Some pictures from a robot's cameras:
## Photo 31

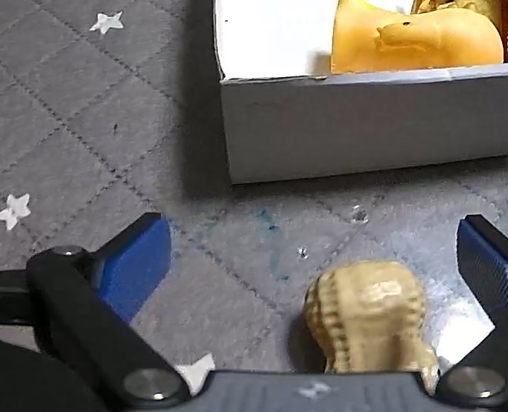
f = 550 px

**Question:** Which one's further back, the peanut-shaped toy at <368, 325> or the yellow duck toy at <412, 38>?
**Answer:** yellow duck toy

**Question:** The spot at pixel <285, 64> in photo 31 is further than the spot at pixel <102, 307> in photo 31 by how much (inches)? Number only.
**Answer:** 8.6

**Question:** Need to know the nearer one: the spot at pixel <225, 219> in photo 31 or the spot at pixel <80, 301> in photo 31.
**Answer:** spot at pixel <80, 301> in photo 31

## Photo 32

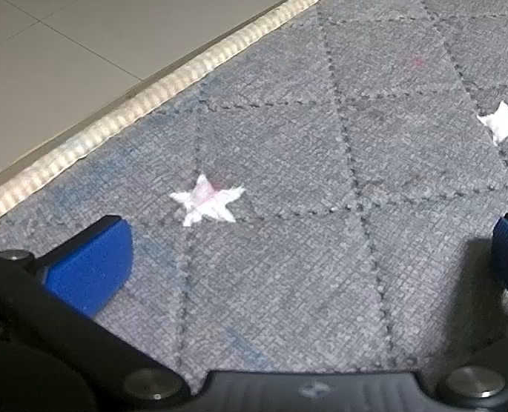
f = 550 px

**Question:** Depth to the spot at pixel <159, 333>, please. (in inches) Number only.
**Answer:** 5.7

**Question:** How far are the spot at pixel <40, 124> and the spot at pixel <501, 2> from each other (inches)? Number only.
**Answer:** 45.5

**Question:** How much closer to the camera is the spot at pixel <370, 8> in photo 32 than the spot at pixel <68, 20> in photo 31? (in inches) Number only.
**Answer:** 3.9

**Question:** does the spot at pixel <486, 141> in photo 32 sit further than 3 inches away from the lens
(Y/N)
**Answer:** Y.

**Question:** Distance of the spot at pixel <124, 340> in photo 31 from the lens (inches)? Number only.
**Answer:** 3.1

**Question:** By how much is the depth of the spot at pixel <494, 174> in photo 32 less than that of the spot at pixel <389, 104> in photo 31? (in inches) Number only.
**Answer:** 2.0

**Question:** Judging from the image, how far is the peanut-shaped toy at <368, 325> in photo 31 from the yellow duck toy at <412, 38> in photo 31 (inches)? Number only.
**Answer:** 5.6

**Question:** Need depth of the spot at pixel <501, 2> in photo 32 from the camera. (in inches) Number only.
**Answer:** 9.6

